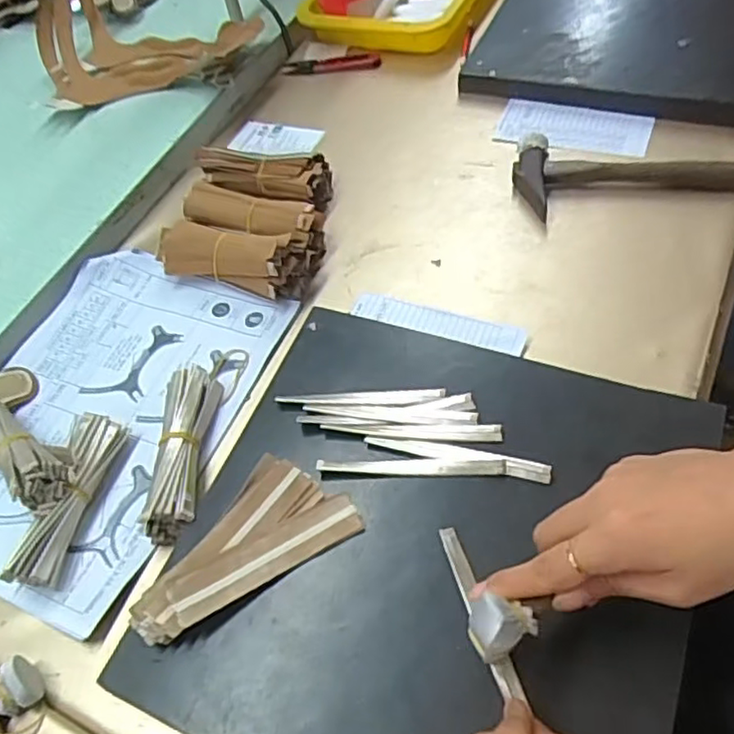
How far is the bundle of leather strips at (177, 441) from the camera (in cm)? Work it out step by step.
Opposite edges: (199, 365), (163, 545)
Actual span ≈ 13.4 cm
Span in the image = √((199 - 163)² + (545 - 365)²) = 184 px
Focal length ≈ 660 px
Depth = focal length · actual span / span in the image = 660 · 13.4 / 184 = 48.1 cm
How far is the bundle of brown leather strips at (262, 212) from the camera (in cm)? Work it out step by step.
Opposite edges: (184, 198), (323, 228)
Actual span ≈ 12.9 cm
Span in the image = √((323 - 184)² + (228 - 198)²) = 142 px
Depth = focal length · actual span / span in the image = 660 · 12.9 / 142 = 60.0 cm
